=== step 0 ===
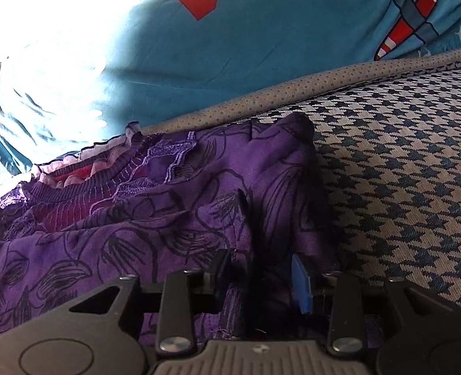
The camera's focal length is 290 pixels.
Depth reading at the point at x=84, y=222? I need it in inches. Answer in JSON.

{"answer_in": 9.1}

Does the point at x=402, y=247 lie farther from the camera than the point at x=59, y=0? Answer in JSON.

{"answer": false}

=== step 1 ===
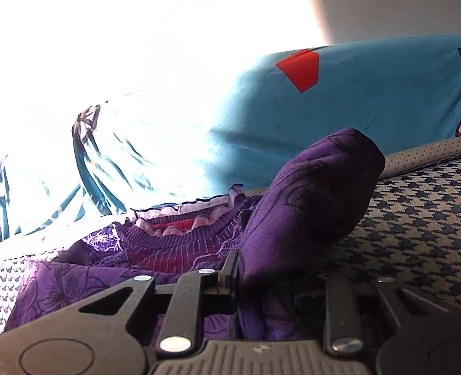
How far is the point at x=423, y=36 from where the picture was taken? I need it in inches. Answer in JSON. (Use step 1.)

{"answer_in": 13.3}

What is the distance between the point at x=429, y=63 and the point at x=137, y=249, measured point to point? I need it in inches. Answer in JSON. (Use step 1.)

{"answer_in": 18.5}

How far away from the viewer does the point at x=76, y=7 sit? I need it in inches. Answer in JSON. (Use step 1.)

{"answer_in": 15.6}

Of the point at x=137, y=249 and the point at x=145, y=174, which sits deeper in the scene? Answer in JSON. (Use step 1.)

{"answer": "point at x=145, y=174"}

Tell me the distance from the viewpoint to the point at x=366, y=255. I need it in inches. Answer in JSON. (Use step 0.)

{"answer_in": 7.0}

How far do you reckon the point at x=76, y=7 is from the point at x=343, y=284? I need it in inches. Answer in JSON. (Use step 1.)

{"answer_in": 22.2}

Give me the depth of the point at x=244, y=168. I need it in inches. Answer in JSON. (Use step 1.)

{"answer_in": 15.2}

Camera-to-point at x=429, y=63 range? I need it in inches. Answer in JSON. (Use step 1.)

{"answer_in": 12.8}

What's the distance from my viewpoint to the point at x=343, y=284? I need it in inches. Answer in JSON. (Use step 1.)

{"answer_in": 3.3}

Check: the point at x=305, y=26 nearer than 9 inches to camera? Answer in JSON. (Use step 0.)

{"answer": false}

